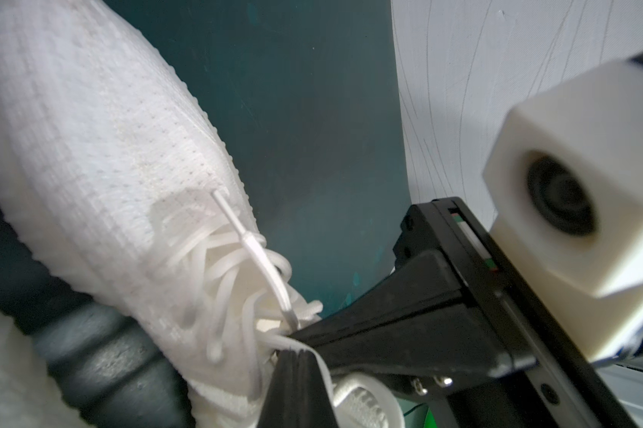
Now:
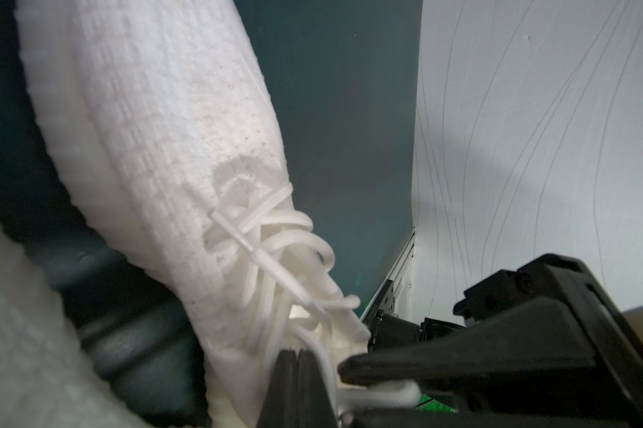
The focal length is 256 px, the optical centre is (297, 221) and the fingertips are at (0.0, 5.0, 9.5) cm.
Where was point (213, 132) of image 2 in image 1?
[151, 176]
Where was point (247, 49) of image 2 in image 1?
[180, 95]
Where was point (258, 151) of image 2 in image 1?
[204, 182]
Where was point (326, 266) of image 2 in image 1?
[285, 277]
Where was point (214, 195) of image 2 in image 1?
[150, 230]
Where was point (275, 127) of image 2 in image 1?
[219, 157]
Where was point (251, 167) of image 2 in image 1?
[199, 198]
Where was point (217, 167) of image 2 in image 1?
[159, 205]
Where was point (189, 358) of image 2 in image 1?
[172, 379]
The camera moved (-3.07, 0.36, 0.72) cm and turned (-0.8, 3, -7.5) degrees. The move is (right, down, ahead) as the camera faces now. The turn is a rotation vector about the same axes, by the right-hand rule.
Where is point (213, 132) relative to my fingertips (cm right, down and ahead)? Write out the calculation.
In image 1: (151, 176)
Lens distortion: small
Without the rotation = (151, 176) rotated by (0.8, -3, 7.5) degrees = (140, 151)
Parallax in x = 140 - 213 = -73 px
Pixels from centre = 140 - 297 = -157 px
Depth = (focal length * move right - pixels from centre * move ahead) / parallax = (256 * (-3.07) - (-157) * 0.72) / (-73) = (-785.92 - (-113.04)) / (-73) = -672.88 / (-73) = 9.2 cm
Right of the camera ≈ -3.0 cm
Down from the camera ≈ -3.0 cm
Offset = (right, down, depth) - fingertips = (-3.0, -3.0, 9.2) - (0.0, 5.0, 9.5) = (-3.0, -8.0, -0.3) cm
Between the fingers? no
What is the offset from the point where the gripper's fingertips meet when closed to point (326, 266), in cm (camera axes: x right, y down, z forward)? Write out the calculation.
In image 1: (285, 277)
Lens distortion: small
Without the rotation = (285, 277) rotated by (0.8, -3, 7.5) degrees = (265, 271)
Parallax in x = 265 - 326 = -61 px
Pixels from centre = 265 - 297 = -32 px
Depth = (focal length * move right - pixels from centre * move ahead) / parallax = (256 * (-3.07) - (-32) * 0.72) / (-61) = (-785.92 - (-23.04)) / (-61) = -762.88 / (-61) = 12.5 cm
Right of the camera = (x - centre x) * depth / focal length = (326 - 297) * 12.5 / 256 = 1.4 cm
Down from the camera = (y - centre y) * depth / focal length = (266 - 221) * 12.5 / 256 = 2.2 cm
Offset = (right, down, depth) - fingertips = (1.4, 2.2, 12.5) - (0.0, 5.0, 9.5) = (1.4, -2.8, 3.0) cm
Between the fingers? no
